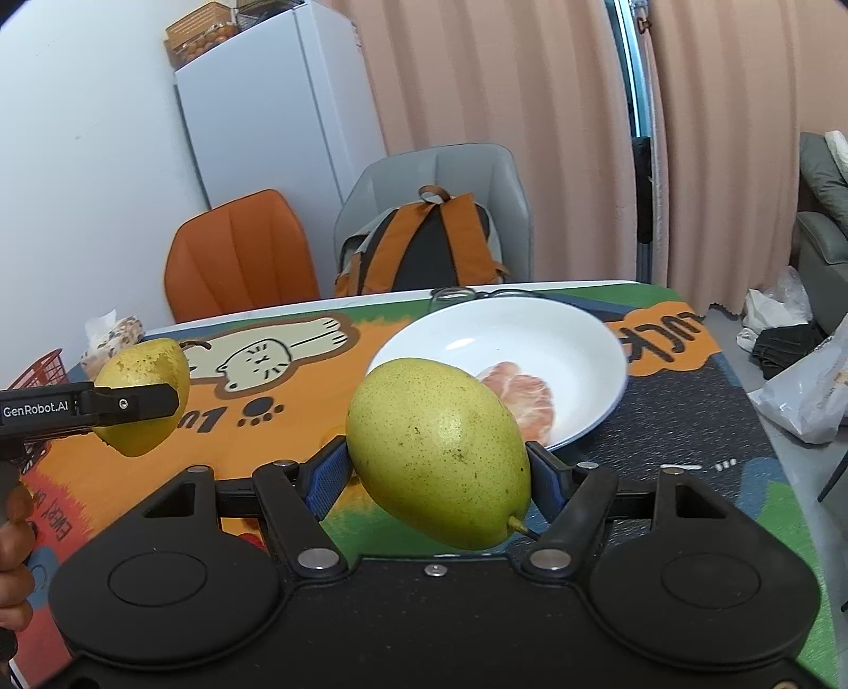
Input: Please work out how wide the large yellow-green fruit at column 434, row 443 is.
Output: 6 centimeters
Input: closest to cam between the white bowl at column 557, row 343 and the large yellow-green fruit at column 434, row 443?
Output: the large yellow-green fruit
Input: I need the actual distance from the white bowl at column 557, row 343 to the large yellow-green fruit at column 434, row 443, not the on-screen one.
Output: 26 centimeters
